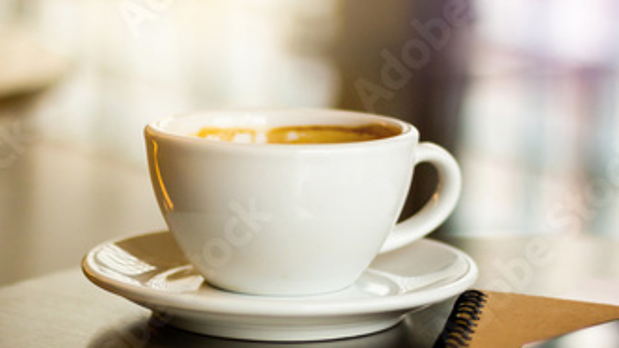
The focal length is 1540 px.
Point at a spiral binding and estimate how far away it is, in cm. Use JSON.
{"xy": [448, 345], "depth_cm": 53.4}
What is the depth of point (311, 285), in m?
0.58
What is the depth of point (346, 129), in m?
0.63
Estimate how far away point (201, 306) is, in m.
0.55
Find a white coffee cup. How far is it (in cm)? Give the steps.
Pixel: (290, 198)
Edge pixels: (157, 194), (454, 201)
Span in the image = √((454 − 157)² + (201 − 194)²) = 297 px
True span ≈ 11.0 cm
Distance from the camera = focal length × true span ÷ span in the image = 1540 × 11.0 ÷ 297 = 57.0 cm
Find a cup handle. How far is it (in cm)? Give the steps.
Pixel: (435, 200)
Edge pixels: (396, 248), (450, 155)
Span in the image = √((450 − 396)² + (248 − 155)²) = 108 px
True span ≈ 4.4 cm
Distance from the camera = focal length × true span ÷ span in the image = 1540 × 4.4 ÷ 108 = 62.7 cm
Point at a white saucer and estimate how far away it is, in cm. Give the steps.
Pixel: (279, 315)
Edge pixels: (86, 274), (465, 289)
Span in the image = √((465 − 86)² + (289 − 274)²) = 379 px
True span ≈ 14.1 cm
Distance from the camera = focal length × true span ÷ span in the image = 1540 × 14.1 ÷ 379 = 57.3 cm
